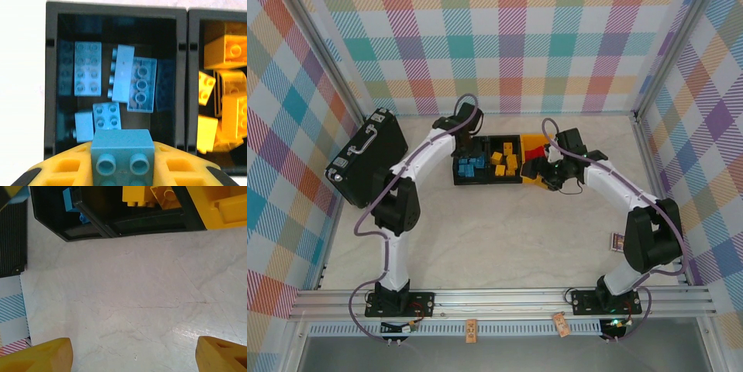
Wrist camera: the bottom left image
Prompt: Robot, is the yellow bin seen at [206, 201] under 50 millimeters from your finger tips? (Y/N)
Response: N.

